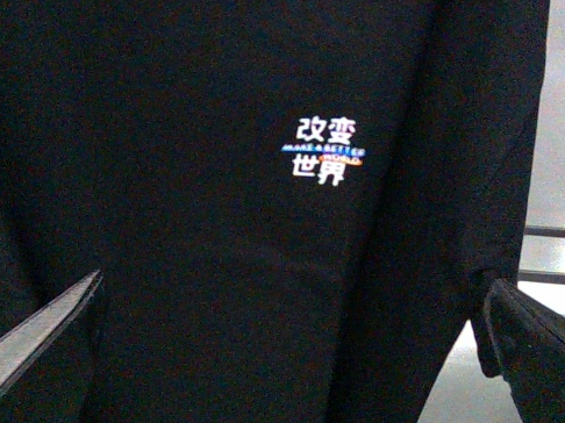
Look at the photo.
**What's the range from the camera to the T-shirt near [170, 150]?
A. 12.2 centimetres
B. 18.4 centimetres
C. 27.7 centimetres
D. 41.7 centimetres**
C

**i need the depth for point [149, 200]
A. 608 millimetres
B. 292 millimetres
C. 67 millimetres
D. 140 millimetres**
B

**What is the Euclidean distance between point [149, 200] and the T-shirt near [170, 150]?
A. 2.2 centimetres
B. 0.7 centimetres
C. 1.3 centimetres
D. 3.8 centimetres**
D

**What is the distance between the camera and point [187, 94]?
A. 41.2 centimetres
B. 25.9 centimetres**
B

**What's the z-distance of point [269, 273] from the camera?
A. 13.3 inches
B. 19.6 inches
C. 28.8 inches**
A

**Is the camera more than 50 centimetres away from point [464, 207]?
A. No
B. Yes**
A

